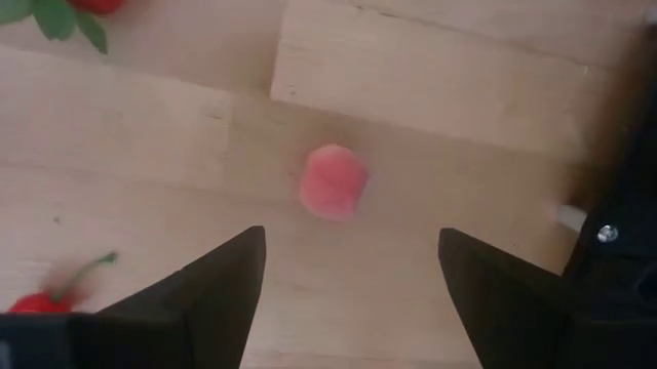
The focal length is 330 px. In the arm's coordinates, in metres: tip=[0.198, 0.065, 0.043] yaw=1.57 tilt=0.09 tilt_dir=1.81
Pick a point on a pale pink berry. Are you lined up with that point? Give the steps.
Pale pink berry: at (334, 183)
Spot straight below the gripper: (343, 189)
Offset right in the picture ≈ -0.005 m
Offset up in the picture ≈ 0.002 m
Picture right, in the arm's axes = (cos(yaw), sin(yaw)) = (cos(1.57), sin(1.57)) = (0.001, 1.000)
Picture up, in the arm's axes = (-sin(yaw), cos(yaw)) = (-1.000, 0.001)
Move = offset right · picture right + offset up · picture up = -0.005 · (0.001, 1.000) + 0.002 · (-1.000, 0.001) = (-0.002, -0.005) m
Target = tip + move = (0.198, 0.065) + (-0.002, -0.005) = (0.196, 0.060) m
Distance to move = √((-0.002)² + (-0.005)²) = 0.005 m
Lined up (within 0.02 m)? 0.005 < 0.02, so yes
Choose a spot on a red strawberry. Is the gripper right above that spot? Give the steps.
Red strawberry: at (42, 300)
Spot straight below the gripper: (343, 189)
Offset right in the picture ≈ -0.147 m
Offset up in the picture ≈ -0.054 m
Picture right, in the arm's axes = (cos(yaw), sin(yaw)) = (cos(1.57), sin(1.57)) = (0.001, 1.000)
Picture up, in the arm's axes = (-sin(yaw), cos(yaw)) = (-1.000, 0.001)
Move = offset right · picture right + offset up · picture up = -0.147 · (0.001, 1.000) + (-0.054) · (-1.000, 0.001) = (0.054, -0.147) m
Target = tip + move = (0.198, 0.065) + (0.054, -0.147) = (0.252, -0.082) m
Distance to move = √(0.054² + (-0.147)²) = 0.157 m
Lined up (within 0.02 m)? 0.157 ≥ 0.02, so no
